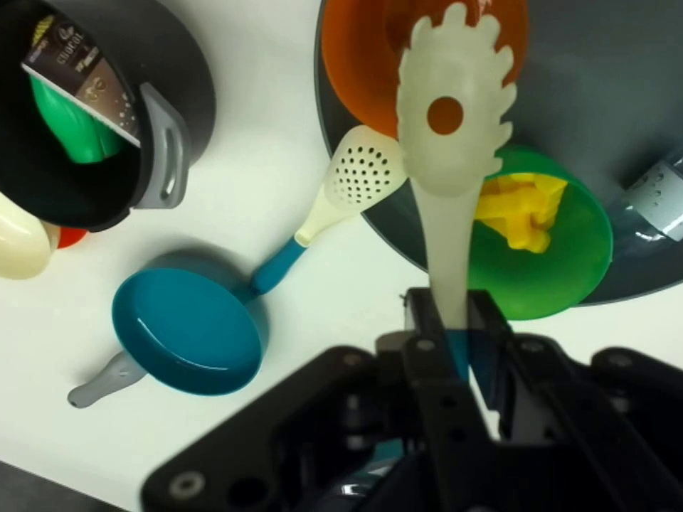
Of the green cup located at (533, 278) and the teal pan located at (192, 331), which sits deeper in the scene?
The teal pan

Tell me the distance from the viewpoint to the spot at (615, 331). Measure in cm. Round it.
34 centimetres

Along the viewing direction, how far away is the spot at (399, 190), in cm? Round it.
30 centimetres

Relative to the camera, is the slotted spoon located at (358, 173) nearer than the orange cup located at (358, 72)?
No

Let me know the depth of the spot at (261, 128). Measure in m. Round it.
0.32 metres

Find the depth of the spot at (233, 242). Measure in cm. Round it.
37 centimetres

